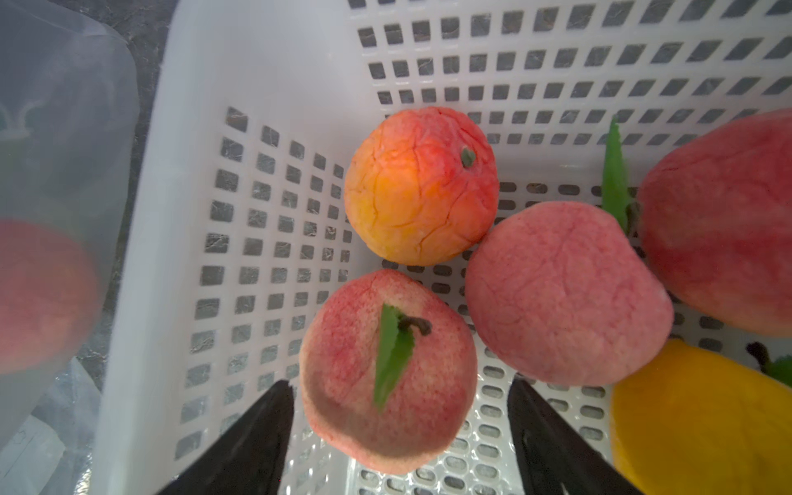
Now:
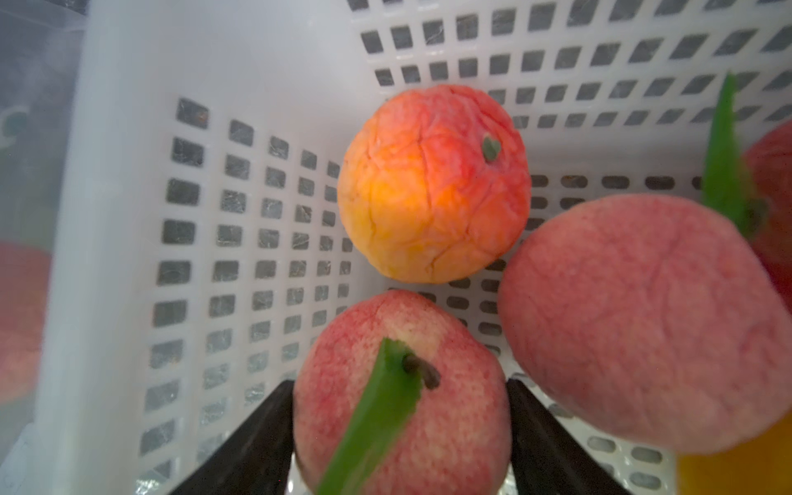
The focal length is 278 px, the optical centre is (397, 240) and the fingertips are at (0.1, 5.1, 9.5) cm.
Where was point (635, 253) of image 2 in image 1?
[546, 238]
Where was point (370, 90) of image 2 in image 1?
[373, 106]
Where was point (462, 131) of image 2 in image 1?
[446, 142]
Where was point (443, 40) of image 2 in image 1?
[432, 72]
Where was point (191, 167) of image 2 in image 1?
[233, 161]
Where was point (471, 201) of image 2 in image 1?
[451, 195]
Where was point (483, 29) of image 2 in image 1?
[463, 66]
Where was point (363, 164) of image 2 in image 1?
[370, 164]
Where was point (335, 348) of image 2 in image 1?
[341, 315]
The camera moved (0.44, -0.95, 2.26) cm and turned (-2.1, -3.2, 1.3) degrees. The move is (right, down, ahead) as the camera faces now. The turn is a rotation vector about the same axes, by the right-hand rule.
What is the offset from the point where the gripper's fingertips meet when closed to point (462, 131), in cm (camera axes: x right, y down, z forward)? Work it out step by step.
Match in image 1: (446, 142)
Lens distortion: small
Without the rotation = (446, 142) rotated by (2.1, 3.2, -1.3) degrees = (461, 128)
Parallax in y = 128 - 131 = -3 px, too small to triangulate
Estimated depth ≈ 7.7 cm
Right of the camera ≈ 1.8 cm
Down from the camera ≈ -2.8 cm
From the fingertips = (right, down, depth) - fingertips = (1.8, -2.8, 7.7) - (0.1, 5.1, 9.5) = (1.7, -7.9, -1.8) cm
Between the fingers? no
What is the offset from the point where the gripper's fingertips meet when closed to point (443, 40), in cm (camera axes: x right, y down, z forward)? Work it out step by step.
Match in image 1: (432, 72)
Lens distortion: small, but non-square pixels can throw off triangulation
Estimated depth ≈ 9.2 cm
Right of the camera ≈ 1.5 cm
Down from the camera ≈ -6.2 cm
From the fingertips = (right, down, depth) - fingertips = (1.5, -6.2, 9.2) - (0.1, 5.1, 9.5) = (1.4, -11.3, -0.3) cm
Between the fingers? no
